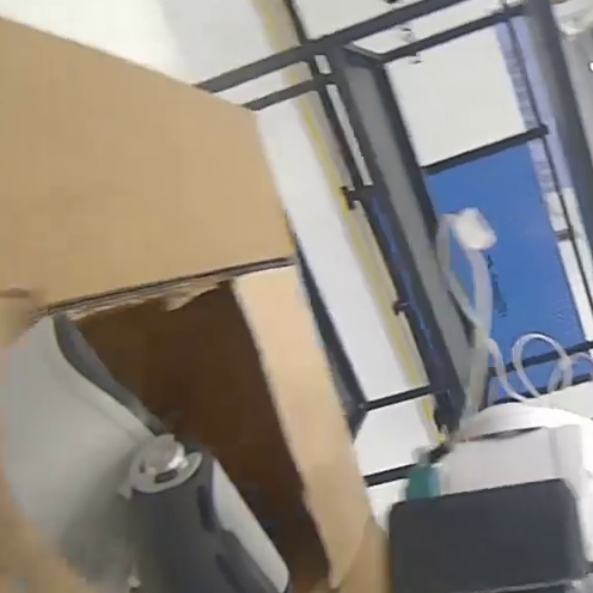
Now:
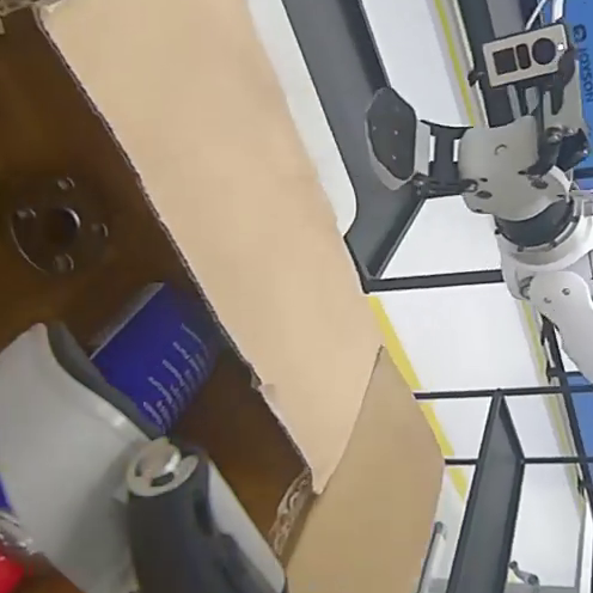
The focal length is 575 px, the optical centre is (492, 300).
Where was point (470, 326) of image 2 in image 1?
hidden
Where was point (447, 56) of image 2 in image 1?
[377, 291]
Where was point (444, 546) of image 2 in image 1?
out of view
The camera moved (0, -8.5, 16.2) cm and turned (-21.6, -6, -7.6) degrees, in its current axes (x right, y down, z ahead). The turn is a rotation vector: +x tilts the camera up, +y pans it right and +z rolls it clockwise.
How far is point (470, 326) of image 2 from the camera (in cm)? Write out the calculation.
Match in image 1: hidden, so can't triangulate
Estimated depth: about 272.8 cm
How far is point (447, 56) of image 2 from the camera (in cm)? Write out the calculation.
Match in image 1: (377, 291)
Lens distortion: small
Without the rotation = (377, 291) rotated by (21.6, 6, 7.6) degrees = (449, 52)
Disparity in y = 52 - 56 = -4 px, too small to triangulate
Estimated depth: about 281.1 cm
